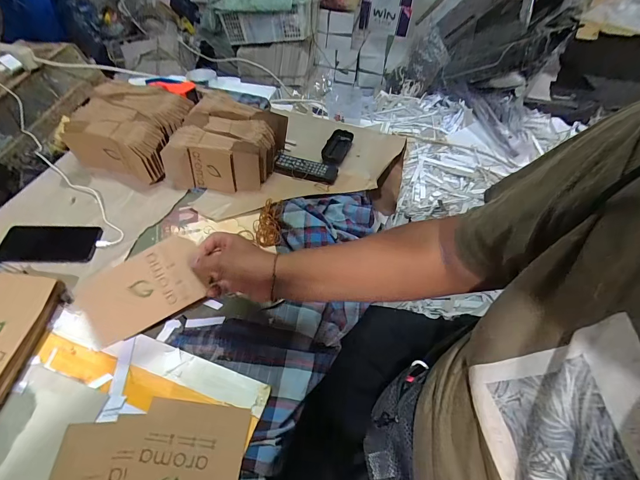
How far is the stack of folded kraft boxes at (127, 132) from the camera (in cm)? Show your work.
Edges: (61, 134), (165, 175)
Real size across the view ≈ 24.8 cm
Size in pixels = √((165 - 61)² + (175 - 134)²) = 112 px
Focal length ≈ 330 px
Distance from the camera = focal length × real size / size in pixels = 330 × 24.8 / 112 = 73.1 cm
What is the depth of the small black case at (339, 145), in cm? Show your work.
Edges: (346, 130), (326, 164)
Real size across the view ≈ 9.5 cm
Size in pixels = √((346 - 326)² + (164 - 130)²) = 39 px
Distance from the camera = focal length × real size / size in pixels = 330 × 9.5 / 39 = 80.4 cm
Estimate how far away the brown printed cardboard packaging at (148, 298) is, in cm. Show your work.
Edges: (78, 309), (197, 248)
Real size across the view ≈ 18.9 cm
Size in pixels = √((197 - 78)² + (309 - 248)²) = 134 px
Distance from the camera = focal length × real size / size in pixels = 330 × 18.9 / 134 = 46.5 cm
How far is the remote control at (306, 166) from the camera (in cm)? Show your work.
Edges: (274, 161), (336, 177)
Real size across the view ≈ 14.4 cm
Size in pixels = √((336 - 274)² + (177 - 161)²) = 64 px
Distance from the camera = focal length × real size / size in pixels = 330 × 14.4 / 64 = 74.2 cm
